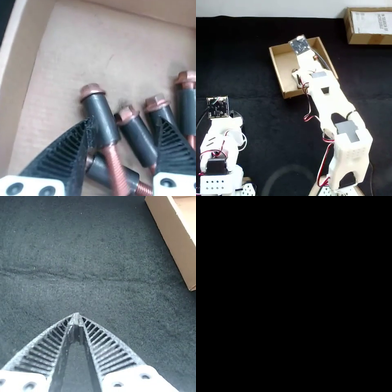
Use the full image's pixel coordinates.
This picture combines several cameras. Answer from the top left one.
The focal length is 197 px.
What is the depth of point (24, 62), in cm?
15.2
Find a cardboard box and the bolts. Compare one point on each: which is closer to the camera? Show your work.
Cardboard box: pixel (101, 39), depth ~ 18.4 cm
Bolts: pixel (91, 90), depth ~ 15.1 cm
Depths: 15.1 < 18.4
Closer: bolts
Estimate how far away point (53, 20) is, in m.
0.18
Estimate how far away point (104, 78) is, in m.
0.18
